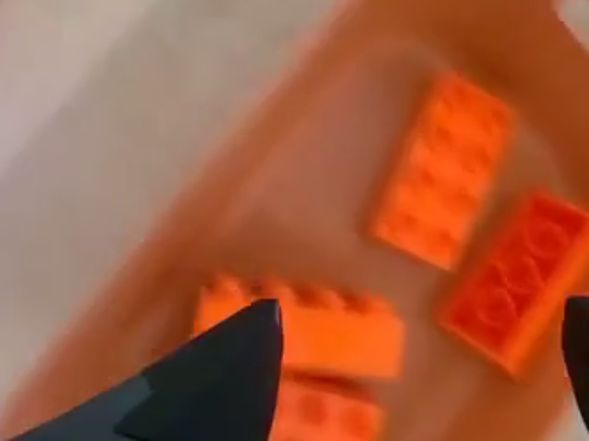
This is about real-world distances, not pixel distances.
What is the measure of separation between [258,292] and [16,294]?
0.246ft

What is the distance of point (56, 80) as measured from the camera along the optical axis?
191mm

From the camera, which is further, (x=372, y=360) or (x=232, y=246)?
(x=232, y=246)

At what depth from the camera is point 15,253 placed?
19.1cm

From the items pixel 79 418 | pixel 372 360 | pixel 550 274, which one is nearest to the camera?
pixel 79 418

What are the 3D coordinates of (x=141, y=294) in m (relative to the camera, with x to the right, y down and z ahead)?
(-0.049, 0.024, 0.197)

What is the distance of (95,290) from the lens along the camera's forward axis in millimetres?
195

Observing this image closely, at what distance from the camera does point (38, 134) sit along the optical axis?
0.627ft

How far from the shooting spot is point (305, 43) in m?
0.20

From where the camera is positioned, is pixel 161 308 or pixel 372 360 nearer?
pixel 372 360

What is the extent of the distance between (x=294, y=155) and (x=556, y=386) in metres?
0.12

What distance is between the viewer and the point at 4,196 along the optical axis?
0.623ft

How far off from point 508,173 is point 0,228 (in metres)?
0.17

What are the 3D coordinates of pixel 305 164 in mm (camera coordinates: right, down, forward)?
(4, -19, 202)

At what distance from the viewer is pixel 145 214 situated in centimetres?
19.7

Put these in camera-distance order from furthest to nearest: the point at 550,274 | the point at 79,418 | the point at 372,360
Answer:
the point at 550,274 → the point at 372,360 → the point at 79,418

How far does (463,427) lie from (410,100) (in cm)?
12.4

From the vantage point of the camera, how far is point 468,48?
19.8cm

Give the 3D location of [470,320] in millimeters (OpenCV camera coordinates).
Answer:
(64, 37, 202)

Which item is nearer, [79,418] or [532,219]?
[79,418]

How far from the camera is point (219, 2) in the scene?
19.9cm

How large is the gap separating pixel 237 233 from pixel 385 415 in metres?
0.09

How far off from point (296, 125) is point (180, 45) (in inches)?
1.79
